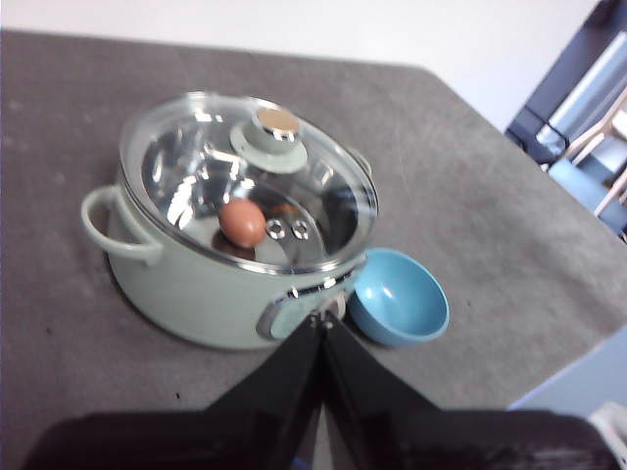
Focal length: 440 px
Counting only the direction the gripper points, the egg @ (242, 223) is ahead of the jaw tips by 12 in.
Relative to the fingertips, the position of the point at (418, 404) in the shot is lower.
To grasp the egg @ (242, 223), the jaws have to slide left.
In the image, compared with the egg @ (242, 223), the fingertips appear lower.
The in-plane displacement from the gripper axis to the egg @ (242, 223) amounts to 3 in left and 3 in down.
